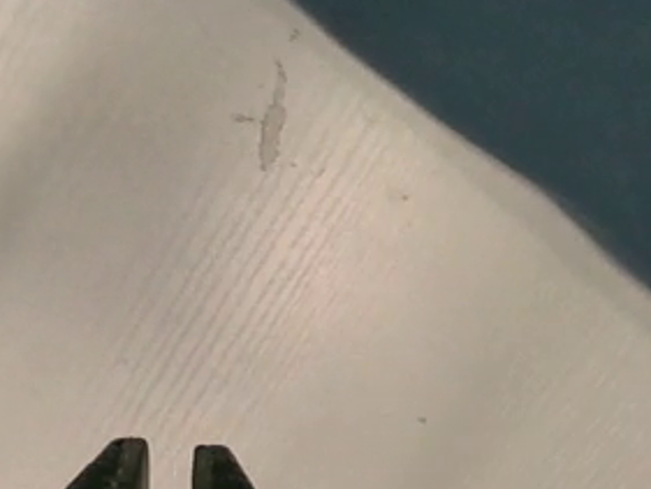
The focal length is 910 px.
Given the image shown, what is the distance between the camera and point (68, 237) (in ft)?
0.818

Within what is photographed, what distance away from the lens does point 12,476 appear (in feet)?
0.847

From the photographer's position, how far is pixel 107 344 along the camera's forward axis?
25.9cm

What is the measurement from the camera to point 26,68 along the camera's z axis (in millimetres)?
238

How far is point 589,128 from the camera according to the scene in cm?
28.3

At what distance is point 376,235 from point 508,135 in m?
0.047

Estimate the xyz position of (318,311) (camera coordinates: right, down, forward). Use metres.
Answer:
(-0.002, 0.020, 0.274)

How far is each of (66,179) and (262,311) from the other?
0.226 ft

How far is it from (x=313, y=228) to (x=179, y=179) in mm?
42

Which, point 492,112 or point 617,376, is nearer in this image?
point 492,112

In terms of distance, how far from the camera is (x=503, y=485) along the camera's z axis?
0.995 ft

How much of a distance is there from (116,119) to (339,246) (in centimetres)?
7.4

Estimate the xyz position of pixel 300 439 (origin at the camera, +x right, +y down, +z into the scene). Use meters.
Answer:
(-0.008, 0.061, 0.281)

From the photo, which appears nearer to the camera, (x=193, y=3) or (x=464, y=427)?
(x=193, y=3)

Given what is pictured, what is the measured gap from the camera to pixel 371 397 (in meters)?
0.284

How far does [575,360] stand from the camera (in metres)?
0.300

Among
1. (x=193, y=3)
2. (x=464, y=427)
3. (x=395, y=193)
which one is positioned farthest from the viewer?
(x=464, y=427)

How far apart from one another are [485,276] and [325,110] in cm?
7.2

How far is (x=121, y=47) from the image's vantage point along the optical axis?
0.244 meters

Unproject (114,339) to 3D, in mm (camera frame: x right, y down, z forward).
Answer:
(-62, 28, 259)

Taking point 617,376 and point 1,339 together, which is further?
point 617,376

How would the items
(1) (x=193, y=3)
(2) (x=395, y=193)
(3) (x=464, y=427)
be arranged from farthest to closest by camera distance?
1. (3) (x=464, y=427)
2. (2) (x=395, y=193)
3. (1) (x=193, y=3)

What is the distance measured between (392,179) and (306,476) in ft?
0.314
